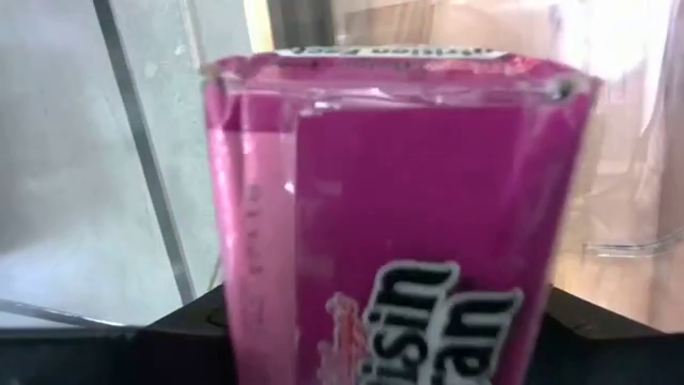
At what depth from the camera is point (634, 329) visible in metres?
0.058

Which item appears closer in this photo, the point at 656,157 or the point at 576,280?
the point at 656,157

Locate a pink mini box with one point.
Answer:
[395, 215]

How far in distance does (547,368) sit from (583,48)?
125mm

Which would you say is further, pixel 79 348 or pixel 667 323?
pixel 667 323

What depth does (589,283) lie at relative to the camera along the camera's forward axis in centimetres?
16.0

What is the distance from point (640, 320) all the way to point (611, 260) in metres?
0.033

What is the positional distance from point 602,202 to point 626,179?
1.3 cm

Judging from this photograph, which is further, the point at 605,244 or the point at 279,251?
the point at 605,244

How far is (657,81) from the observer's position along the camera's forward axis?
12.8 centimetres

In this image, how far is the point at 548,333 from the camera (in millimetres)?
62

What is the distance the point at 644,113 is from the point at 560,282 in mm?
81

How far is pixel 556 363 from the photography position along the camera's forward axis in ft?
0.201

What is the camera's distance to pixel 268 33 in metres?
0.158

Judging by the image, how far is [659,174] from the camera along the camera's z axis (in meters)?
0.137

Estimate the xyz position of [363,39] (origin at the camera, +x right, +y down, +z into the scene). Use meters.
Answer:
(0.008, -0.071, 0.157)

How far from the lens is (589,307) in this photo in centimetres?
6.6

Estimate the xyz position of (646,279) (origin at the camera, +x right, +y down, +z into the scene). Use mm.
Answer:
(133, 37, 151)
